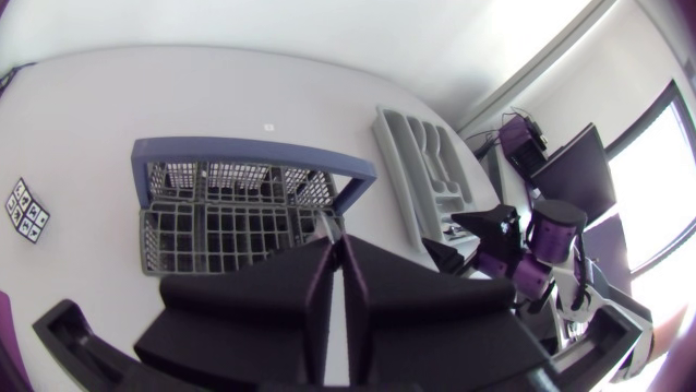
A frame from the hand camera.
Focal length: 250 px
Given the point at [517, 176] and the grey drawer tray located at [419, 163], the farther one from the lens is the point at [517, 176].
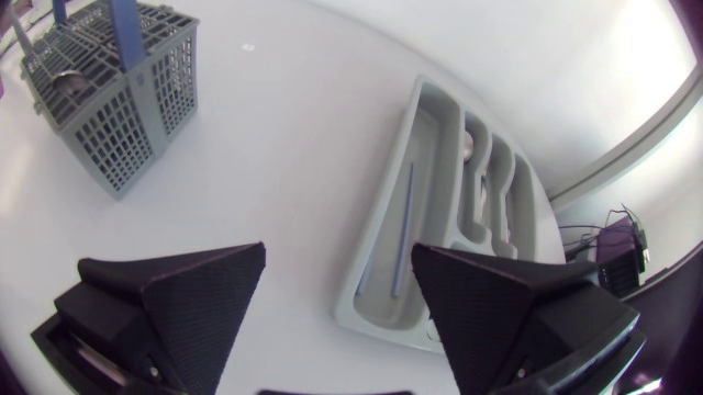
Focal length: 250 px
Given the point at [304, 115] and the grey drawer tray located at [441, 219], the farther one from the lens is the point at [304, 115].
